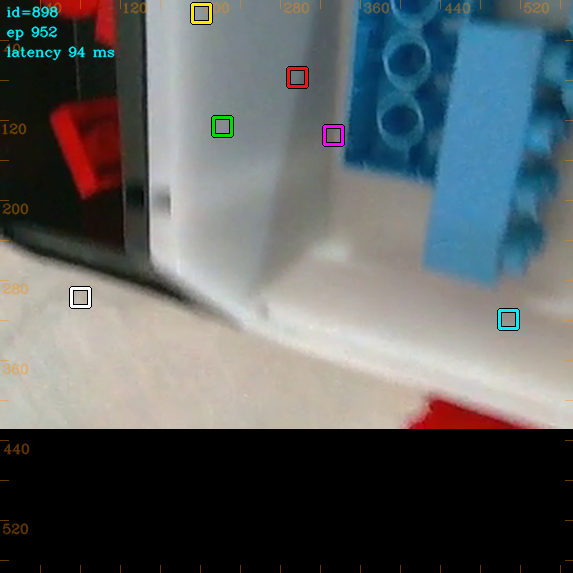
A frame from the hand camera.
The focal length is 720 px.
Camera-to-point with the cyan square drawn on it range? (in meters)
0.206 meters
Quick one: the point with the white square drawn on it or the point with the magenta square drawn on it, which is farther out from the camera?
the point with the white square drawn on it
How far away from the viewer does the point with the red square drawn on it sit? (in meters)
0.214 meters
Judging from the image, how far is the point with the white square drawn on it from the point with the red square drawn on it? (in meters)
0.172 meters
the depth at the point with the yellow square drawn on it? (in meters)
0.172 meters
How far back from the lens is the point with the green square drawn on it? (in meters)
0.188 meters
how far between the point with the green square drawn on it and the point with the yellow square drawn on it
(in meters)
0.030 meters
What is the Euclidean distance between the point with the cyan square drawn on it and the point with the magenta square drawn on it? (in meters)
0.079 meters
